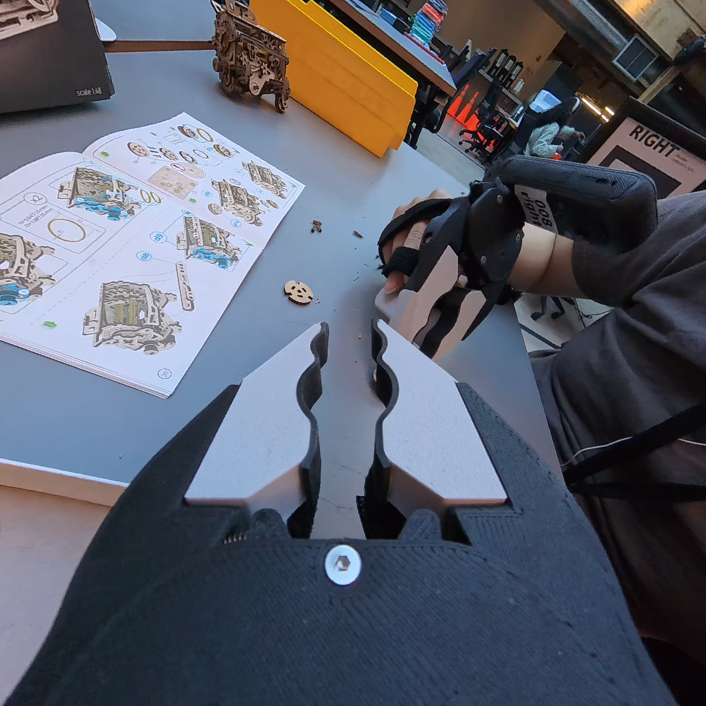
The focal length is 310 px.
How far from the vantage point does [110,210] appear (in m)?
0.204

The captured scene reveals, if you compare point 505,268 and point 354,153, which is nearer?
point 505,268

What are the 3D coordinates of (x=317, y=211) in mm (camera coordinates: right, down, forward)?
(-40, -159, 346)

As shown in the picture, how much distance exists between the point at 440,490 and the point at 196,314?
0.605ft

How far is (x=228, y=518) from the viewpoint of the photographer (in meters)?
0.061

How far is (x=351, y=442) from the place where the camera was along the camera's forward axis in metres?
0.197

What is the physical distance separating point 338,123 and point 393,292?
459 millimetres

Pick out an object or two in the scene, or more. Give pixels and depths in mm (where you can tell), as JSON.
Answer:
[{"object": "partly built wooden model", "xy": [250, 58], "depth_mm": 383}, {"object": "dark box", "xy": [38, 45], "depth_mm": 206}, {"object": "small round wooden disc", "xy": [298, 292], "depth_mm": 252}, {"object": "open instruction booklet", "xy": [125, 243], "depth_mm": 197}, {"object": "yellow bin", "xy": [343, 74], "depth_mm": 481}, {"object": "grey table", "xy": [189, 414]}]

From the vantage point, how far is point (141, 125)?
28.0cm

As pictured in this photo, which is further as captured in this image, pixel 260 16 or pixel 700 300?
pixel 260 16

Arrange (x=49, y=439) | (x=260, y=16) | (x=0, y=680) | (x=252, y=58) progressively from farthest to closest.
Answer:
1. (x=260, y=16)
2. (x=252, y=58)
3. (x=49, y=439)
4. (x=0, y=680)

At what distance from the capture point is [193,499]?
64 mm

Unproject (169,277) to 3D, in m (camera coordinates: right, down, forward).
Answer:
(-0.120, -0.049, 0.200)

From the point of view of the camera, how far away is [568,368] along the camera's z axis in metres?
0.379

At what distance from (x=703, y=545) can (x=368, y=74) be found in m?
0.670

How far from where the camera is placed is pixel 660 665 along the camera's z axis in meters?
0.306

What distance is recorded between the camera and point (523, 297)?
269.3cm

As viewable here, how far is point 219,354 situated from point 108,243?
0.327 feet
